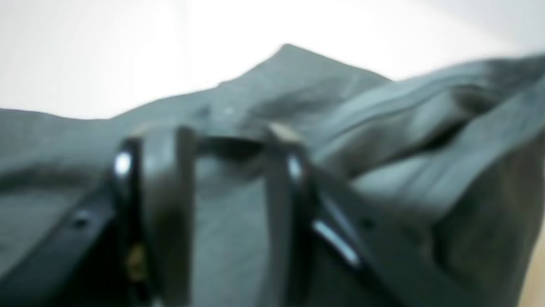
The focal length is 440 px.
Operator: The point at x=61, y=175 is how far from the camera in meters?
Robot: ~0.330 meters
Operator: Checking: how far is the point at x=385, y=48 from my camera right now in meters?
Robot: ~0.375 meters
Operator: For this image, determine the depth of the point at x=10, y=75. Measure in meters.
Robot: ~0.394 meters
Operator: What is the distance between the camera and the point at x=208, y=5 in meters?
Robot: ~0.415 meters
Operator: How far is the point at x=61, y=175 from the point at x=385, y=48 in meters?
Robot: ~0.279 meters
